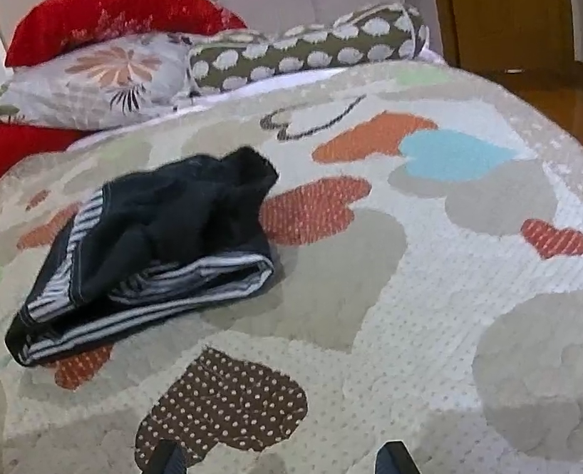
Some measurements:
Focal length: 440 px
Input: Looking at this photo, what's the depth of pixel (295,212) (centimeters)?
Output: 31.6 cm
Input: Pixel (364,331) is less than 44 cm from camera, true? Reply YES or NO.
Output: YES
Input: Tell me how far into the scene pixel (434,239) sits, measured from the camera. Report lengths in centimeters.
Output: 25.4 cm
